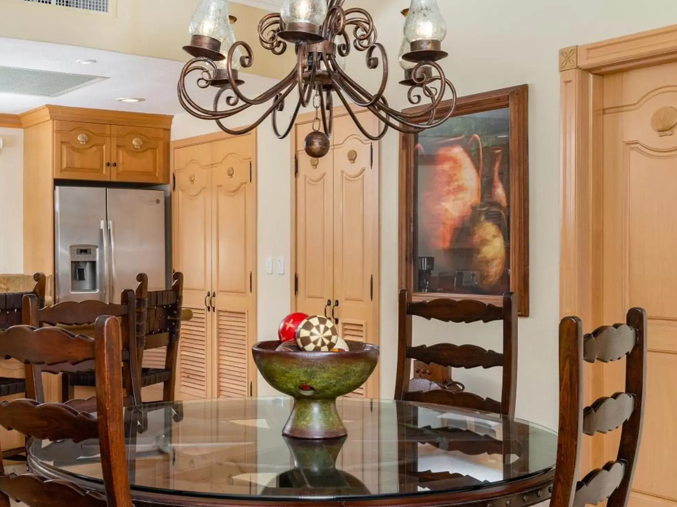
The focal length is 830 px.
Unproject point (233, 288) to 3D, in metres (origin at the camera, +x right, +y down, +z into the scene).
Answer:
(-0.74, 0.24, 5.79)

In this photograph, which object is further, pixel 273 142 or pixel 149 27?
pixel 273 142

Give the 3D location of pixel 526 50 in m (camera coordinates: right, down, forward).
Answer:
(0.82, -0.88, 3.67)

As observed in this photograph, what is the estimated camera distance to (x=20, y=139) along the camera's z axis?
6785mm

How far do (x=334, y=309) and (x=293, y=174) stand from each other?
893 millimetres

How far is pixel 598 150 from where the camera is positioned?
351cm

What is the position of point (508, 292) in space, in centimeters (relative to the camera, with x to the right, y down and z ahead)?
(67, 15, 335)

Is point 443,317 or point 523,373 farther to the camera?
point 523,373

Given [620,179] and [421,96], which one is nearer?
[421,96]

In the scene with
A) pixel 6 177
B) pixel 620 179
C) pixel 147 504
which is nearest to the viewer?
pixel 147 504

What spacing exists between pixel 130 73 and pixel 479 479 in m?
3.79

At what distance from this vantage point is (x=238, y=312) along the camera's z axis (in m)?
5.74

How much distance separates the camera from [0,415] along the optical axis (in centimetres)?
155

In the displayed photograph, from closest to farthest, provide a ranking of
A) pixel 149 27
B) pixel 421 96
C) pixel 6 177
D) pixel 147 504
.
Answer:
pixel 147 504 → pixel 421 96 → pixel 149 27 → pixel 6 177

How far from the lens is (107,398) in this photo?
1.38 metres

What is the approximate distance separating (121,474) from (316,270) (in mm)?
3461

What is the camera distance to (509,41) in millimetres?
3744

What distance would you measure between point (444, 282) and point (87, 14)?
221 centimetres

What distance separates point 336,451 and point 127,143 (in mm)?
5058

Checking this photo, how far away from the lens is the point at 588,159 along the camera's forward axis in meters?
3.48

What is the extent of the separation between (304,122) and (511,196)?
160 centimetres

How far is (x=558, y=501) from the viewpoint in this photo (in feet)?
4.92

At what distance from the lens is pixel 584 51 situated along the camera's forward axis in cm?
343
